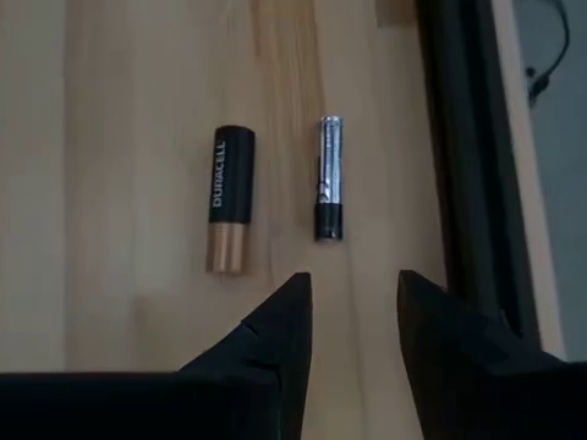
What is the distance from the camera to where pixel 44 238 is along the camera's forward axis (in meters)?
0.135

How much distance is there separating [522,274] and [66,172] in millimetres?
156

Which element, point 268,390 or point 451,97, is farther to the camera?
point 451,97

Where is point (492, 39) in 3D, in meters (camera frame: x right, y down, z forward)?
(0.070, -0.064, 0.138)

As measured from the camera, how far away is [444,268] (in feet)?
0.461

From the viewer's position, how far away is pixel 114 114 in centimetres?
14.3

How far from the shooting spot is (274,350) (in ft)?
0.214

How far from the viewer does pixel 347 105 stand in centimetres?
14.9

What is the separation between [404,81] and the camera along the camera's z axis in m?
0.152

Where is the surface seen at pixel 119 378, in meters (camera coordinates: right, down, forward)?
(-0.016, 0.014, 0.036)

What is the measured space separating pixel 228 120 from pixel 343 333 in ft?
0.281

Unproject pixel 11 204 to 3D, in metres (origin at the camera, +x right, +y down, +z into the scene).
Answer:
(-0.095, -0.005, 0.136)

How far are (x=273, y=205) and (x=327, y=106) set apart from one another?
1.68 inches

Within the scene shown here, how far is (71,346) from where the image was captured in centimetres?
13.0

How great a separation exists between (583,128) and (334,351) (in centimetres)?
123.8

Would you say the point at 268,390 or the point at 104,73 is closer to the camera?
the point at 268,390

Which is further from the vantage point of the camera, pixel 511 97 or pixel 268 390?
pixel 511 97

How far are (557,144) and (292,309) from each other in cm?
121.0

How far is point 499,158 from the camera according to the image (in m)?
0.130

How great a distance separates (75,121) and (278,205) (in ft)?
0.254

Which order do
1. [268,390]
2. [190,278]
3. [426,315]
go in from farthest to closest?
[190,278]
[426,315]
[268,390]

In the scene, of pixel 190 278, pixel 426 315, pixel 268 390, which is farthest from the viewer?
pixel 190 278

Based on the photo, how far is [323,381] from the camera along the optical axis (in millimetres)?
132
